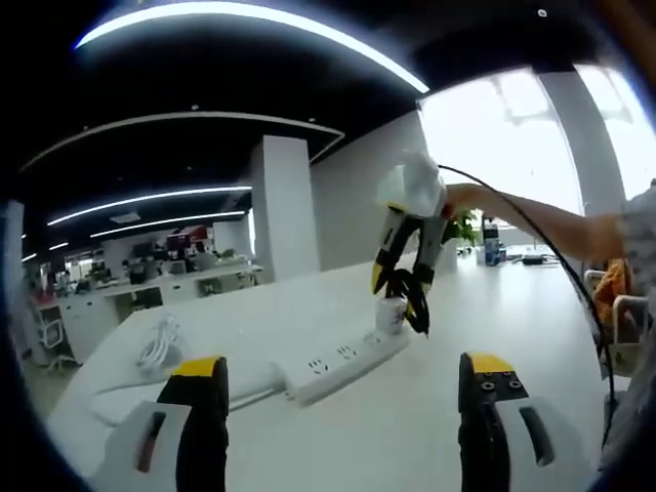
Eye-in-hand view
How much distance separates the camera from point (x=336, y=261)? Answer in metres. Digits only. 3.824
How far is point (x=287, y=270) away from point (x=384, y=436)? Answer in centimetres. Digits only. 286.0
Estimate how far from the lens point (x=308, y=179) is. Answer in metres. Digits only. 3.043
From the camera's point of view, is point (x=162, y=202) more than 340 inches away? no
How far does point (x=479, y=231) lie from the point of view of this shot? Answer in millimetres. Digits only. 811
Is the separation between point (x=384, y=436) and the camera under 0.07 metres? no
